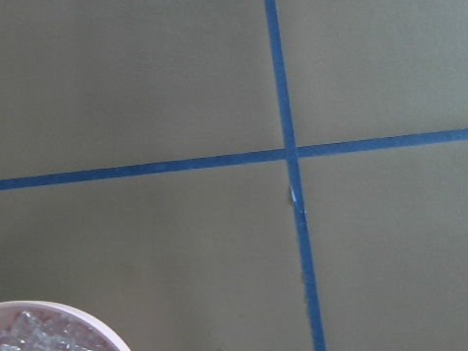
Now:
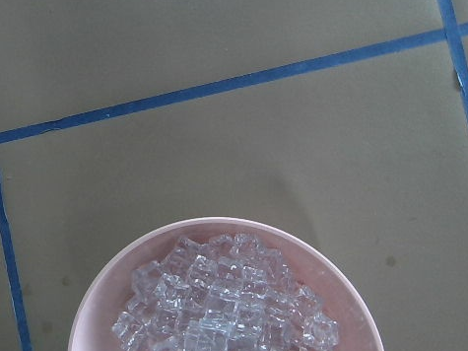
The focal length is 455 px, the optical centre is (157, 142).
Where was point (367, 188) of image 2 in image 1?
[205, 283]
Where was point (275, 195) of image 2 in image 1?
[124, 280]
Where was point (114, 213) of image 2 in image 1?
out of view
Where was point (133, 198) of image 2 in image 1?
[0, 267]
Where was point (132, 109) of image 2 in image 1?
[11, 186]
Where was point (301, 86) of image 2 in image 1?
[159, 184]
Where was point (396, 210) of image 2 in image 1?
[227, 306]
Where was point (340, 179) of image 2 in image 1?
[182, 272]
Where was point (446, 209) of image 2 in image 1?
[271, 311]
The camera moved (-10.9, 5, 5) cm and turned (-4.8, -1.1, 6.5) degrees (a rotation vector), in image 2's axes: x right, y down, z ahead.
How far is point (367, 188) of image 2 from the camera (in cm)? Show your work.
Same point in image 1: (205, 283)
Lens distortion: small
With the camera's turn undone = (205, 283) rotated by (4.8, 1.1, -6.5) degrees = (226, 236)
Shift in x = 226 - 367 = -141 px
Pixels from centre = 226 - 157 = 69 px
Depth = (focal length × move right - pixels from centre × move ahead) / shift = (455 × (-10.9) - 69 × 5) / (-141) = (-4959.5 - 345) / (-141) = -5304.5 / (-141) = 37.6 cm
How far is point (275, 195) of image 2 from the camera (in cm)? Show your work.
Same point in image 1: (124, 280)
Lens distortion: small
With the camera's turn undone = (124, 280) rotated by (4.8, 1.1, -6.5) degrees = (147, 242)
Shift in x = 147 - 275 = -128 px
Pixels from centre = 147 - 157 = -10 px
Depth = (focal length × move right - pixels from centre × move ahead) / shift = (455 × (-10.9) - (-10) × 5) / (-128) = (-4959.5 - (-50)) / (-128) = -4909.5 / (-128) = 38.4 cm
